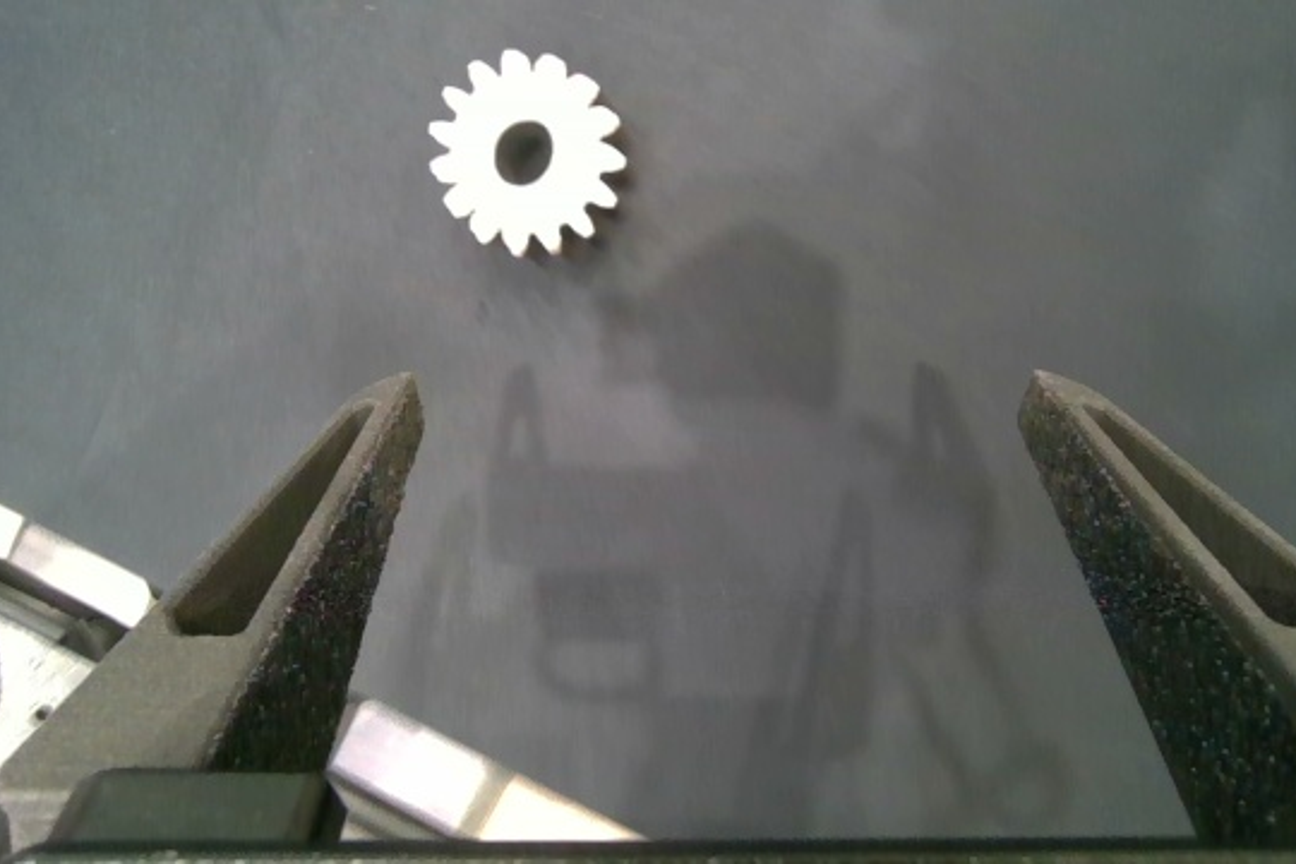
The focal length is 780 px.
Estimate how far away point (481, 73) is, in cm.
16.5
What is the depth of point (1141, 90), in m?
0.176
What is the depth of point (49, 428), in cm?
22.1
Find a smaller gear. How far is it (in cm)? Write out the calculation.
Pixel: (526, 154)
Edge pixels: (463, 216), (594, 86)
Apparent span = sqrt((594 - 463)^2 + (216 - 86)^2) = 185 px
True span: about 4.0 cm
Depth = focal length * true span / apparent span = 780 * 4.0 / 185 = 16.9 cm
